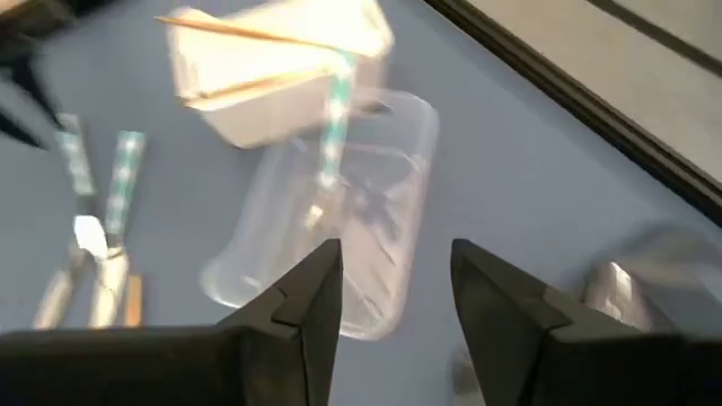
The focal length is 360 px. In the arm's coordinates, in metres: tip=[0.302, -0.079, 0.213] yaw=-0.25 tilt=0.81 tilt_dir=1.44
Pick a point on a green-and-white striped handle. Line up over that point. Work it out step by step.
Green-and-white striped handle: pixel (131, 140)
Spot straight below the gripper: (404, 337)
Gap right in the picture: about -0.293 m
Gap up in the picture: about 0.210 m
Picture right, in the arm's axes = (cos(yaw), sin(yaw)) = (cos(-0.25), sin(-0.25)) = (0.969, -0.247)
Picture up, in the arm's axes = (-sin(yaw), cos(yaw)) = (0.247, 0.969)
Move = gap right * picture right + gap up * picture up = -0.293 * (0.969, -0.247) + 0.210 * (0.247, 0.969) = (-0.232, 0.276) m
Target = tip + move = (0.302, -0.079) + (-0.232, 0.276) = (0.070, 0.197) m
Length of the move = sqrt((-0.232)^2 + 0.276^2) = 0.361 m
Lined up already (within 0.02 m)? 0.361 >= 0.02, so no
